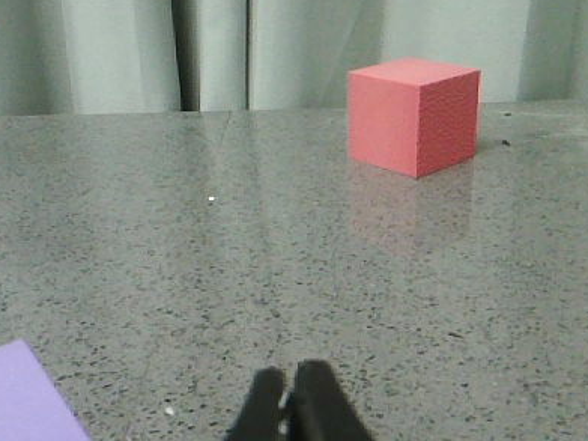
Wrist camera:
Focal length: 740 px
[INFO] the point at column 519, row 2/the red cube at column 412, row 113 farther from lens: the point at column 519, row 2
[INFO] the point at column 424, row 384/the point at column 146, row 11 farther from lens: the point at column 146, row 11
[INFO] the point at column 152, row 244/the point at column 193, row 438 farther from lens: the point at column 152, row 244
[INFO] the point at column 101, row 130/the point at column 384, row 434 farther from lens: the point at column 101, row 130
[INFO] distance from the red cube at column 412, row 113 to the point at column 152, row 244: 18cm
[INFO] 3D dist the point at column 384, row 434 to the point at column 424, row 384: 3cm
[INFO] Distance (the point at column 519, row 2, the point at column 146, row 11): 30cm
